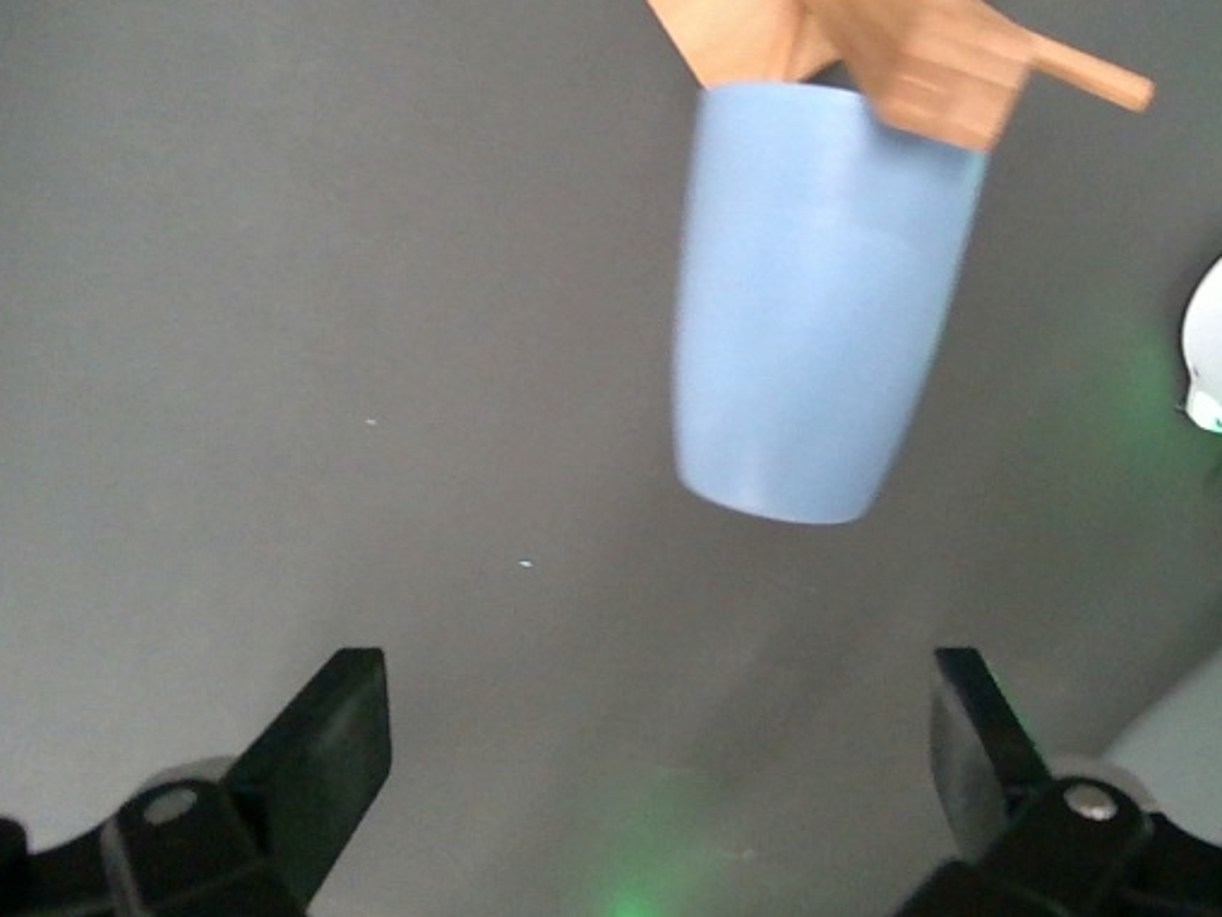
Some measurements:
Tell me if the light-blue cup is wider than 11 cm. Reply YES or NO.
NO.
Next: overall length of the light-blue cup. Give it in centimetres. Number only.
11.0
